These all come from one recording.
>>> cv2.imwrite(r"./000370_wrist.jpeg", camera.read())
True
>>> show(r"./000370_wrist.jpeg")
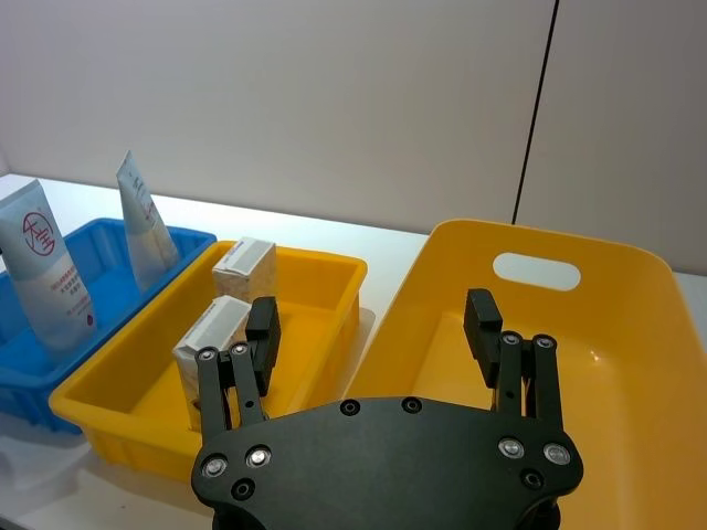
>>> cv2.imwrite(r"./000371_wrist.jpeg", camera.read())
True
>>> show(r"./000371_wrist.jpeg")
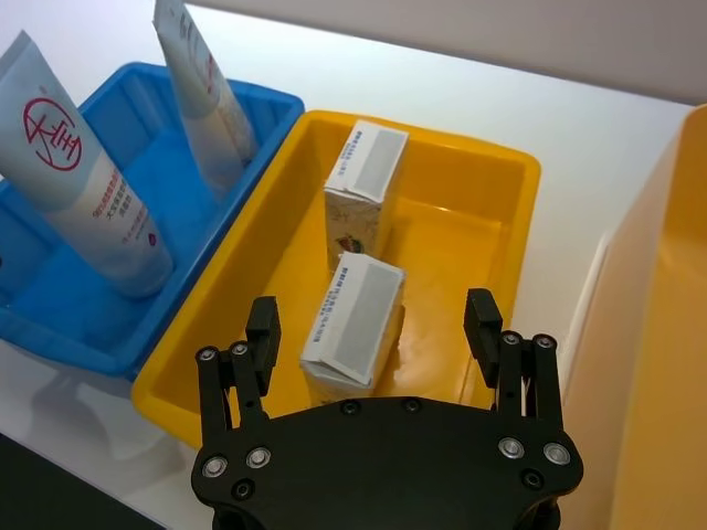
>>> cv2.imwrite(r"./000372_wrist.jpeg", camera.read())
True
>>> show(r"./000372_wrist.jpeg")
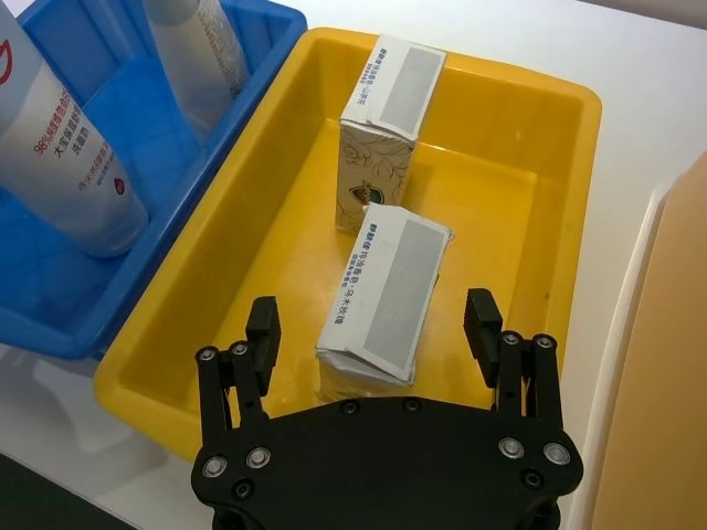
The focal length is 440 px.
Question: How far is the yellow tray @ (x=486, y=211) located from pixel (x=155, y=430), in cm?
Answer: 22.5

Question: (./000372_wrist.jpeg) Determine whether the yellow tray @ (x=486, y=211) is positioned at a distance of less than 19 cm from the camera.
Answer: Nope

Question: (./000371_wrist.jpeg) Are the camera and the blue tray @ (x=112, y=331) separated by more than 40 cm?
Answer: Nope

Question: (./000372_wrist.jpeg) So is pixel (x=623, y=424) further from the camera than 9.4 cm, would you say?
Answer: Yep

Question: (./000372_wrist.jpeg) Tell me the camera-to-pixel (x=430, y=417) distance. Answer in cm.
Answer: 11.5

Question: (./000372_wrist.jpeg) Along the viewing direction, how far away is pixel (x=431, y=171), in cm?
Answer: 29.8

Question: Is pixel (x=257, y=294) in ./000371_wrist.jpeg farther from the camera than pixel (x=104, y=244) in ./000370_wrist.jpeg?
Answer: Nope

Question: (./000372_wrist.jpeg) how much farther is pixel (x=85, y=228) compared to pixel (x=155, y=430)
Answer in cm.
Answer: 7.4

